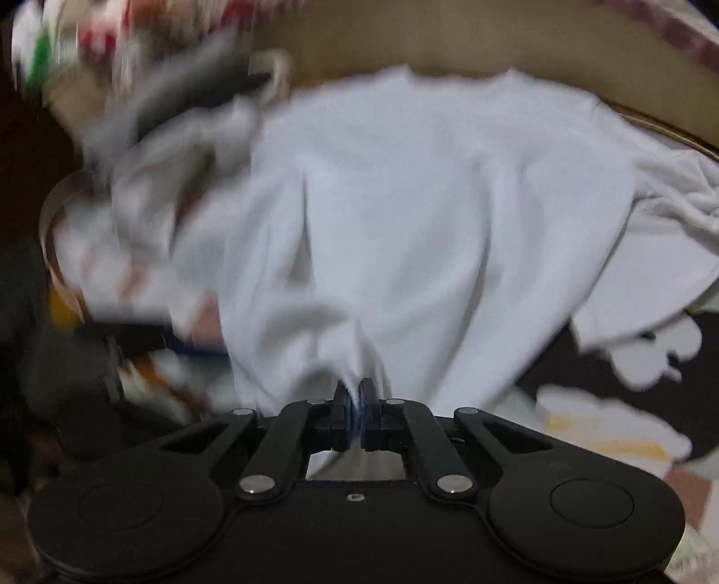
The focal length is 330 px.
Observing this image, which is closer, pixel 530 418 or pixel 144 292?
pixel 530 418

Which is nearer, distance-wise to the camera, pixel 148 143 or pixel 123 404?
pixel 123 404

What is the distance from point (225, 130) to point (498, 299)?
423 millimetres

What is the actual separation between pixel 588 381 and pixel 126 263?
1.897 feet

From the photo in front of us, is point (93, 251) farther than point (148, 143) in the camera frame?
Yes

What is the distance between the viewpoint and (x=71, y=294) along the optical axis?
0.434 metres

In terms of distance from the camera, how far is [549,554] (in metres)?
0.034

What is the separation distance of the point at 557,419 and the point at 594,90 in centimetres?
49.2

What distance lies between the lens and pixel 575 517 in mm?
41

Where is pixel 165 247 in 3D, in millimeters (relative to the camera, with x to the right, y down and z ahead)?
(-258, -86, 393)

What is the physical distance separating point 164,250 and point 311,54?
1.611 ft

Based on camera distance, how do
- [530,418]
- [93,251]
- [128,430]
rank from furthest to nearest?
[93,251]
[530,418]
[128,430]

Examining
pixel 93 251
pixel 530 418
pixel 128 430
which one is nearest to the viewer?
pixel 128 430

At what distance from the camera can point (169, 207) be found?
15.89 inches

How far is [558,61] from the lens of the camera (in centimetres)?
32.1

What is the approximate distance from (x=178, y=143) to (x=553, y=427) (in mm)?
509

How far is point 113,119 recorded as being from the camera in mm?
361

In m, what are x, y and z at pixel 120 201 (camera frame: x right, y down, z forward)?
(-0.316, -0.149, 0.347)

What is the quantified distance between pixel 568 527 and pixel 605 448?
192 mm

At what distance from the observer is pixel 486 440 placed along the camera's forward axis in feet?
0.231

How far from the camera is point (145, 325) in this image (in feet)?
0.722

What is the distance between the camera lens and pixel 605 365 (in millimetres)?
192

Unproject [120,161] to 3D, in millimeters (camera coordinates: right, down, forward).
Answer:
(-323, -207, 338)
